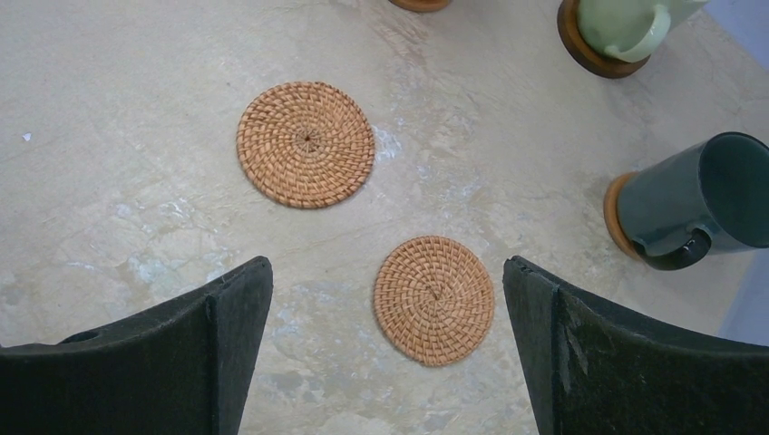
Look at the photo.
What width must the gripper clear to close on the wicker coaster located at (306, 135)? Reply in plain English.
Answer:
Edge to edge, the wicker coaster located at (306, 135) spans 106 millimeters.
